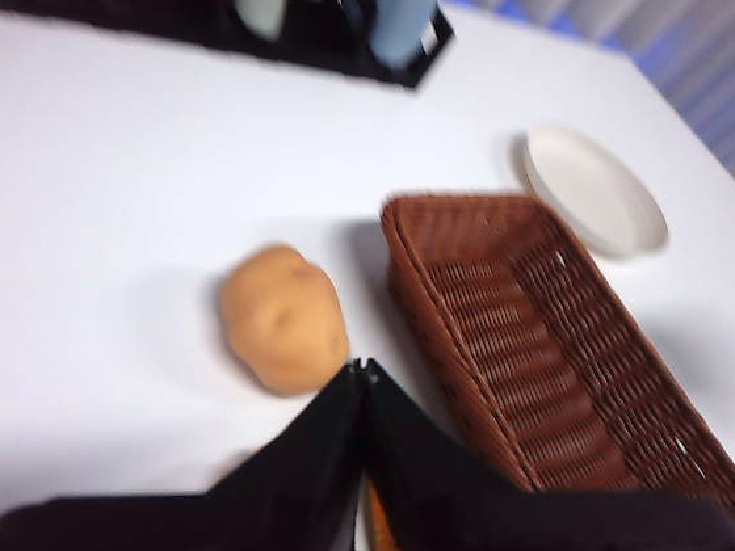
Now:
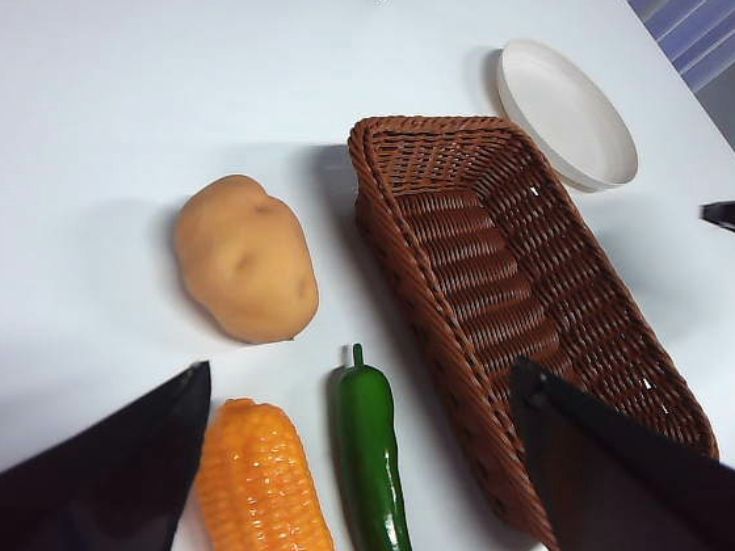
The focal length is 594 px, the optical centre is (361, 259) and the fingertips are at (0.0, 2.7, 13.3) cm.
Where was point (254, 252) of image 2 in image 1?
[292, 311]
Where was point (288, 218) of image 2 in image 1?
[323, 281]
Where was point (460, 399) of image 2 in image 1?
[485, 451]
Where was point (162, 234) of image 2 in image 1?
[208, 297]
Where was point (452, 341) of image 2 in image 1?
[477, 396]
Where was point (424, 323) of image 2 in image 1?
[452, 380]
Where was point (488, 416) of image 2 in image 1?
[514, 468]
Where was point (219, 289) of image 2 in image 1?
[259, 344]
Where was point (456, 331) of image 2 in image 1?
[481, 386]
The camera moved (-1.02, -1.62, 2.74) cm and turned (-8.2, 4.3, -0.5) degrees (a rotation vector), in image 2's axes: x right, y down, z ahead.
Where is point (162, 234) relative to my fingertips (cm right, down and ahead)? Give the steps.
Same point in image 1: (208, 297)
Lens distortion: small
Without the rotation = (208, 297) rotated by (8.2, -4.3, 0.5) degrees = (159, 210)
Shift in y = 210 - 234 = -24 px
Pixels from centre = 210 - 259 = -49 px
Depth = (focal length * move down - pixels from centre * move ahead) / shift = (594 * (-1.62) - (-49) * 2.74) / (-24) = (-962.28 - (-134.26)) / (-24) = -828.02 / (-24) = 34.5 cm
Right of the camera = (x - centre x) * depth / focal length = (162 - 361) * 34.5 / 594 = -11.6 cm
Down from the camera = (y - centre y) * depth / focal length = (234 - 259) * 34.5 / 594 = -1.5 cm
From the fingertips = (right, down, depth) - fingertips = (-11.6, -1.5, 34.5) - (0.0, 2.7, 13.3) = (-11.6, -4.2, 21.2) cm
Between the fingers? no
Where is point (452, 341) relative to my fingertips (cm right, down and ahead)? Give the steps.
Same point in image 1: (477, 396)
Lens distortion: small
Without the rotation = (477, 396) rotated by (8.2, -4.3, 0.5) degrees = (428, 308)
Shift in y = 308 - 341 = -33 px
Pixels from centre = 308 - 259 = 49 px
Depth = (focal length * move down - pixels from centre * move ahead) / shift = (594 * (-1.62) - 49 * 2.74) / (-33) = (-962.28 - 134.26) / (-33) = -1096.54 / (-33) = 33.2 cm
Right of the camera = (x - centre x) * depth / focal length = (452 - 361) * 33.2 / 594 = 5.1 cm
Down from the camera = (y - centre y) * depth / focal length = (341 - 259) * 33.2 / 594 = 4.6 cm
From the fingertips = (right, down, depth) - fingertips = (5.1, 4.6, 33.2) - (0.0, 2.7, 13.3) = (5.1, 1.9, 19.9) cm
Between the fingers? no
